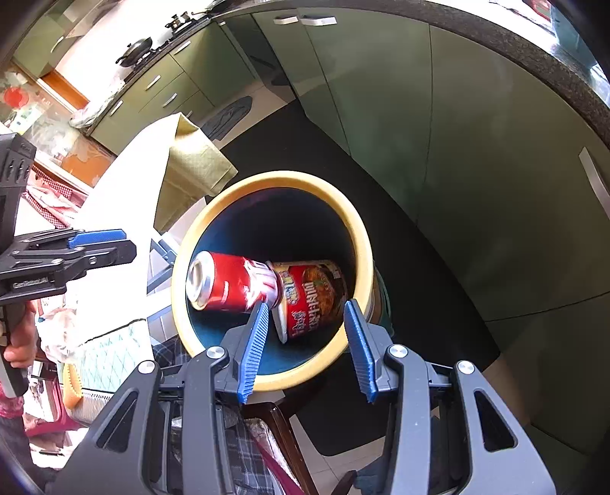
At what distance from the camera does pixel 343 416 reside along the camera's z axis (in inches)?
25.91

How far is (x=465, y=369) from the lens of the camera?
0.060m

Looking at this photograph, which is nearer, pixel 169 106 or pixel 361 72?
pixel 361 72

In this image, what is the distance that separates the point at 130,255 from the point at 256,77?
6.241ft

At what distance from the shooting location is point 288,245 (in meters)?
0.346

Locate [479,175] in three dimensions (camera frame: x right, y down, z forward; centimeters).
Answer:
(30.7, -13.2, 31.0)

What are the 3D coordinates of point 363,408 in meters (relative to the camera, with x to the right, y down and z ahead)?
(0.203, 0.533, 0.648)

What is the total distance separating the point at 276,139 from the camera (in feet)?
3.951

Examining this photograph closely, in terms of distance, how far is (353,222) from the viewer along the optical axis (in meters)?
0.199

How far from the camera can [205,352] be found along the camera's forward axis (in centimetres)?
7.5

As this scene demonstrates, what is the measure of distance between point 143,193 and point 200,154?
31.0cm

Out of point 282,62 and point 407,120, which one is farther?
point 282,62

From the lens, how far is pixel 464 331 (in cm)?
61.0

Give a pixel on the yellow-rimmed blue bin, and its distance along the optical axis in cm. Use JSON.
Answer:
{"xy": [358, 243], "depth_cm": 19.2}

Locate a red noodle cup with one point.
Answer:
(313, 297)

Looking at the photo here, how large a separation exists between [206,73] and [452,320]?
2.060 metres

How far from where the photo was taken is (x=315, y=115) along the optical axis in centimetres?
96.1

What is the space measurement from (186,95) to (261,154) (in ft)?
3.050

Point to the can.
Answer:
(229,283)

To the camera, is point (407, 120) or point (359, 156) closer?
point (407, 120)
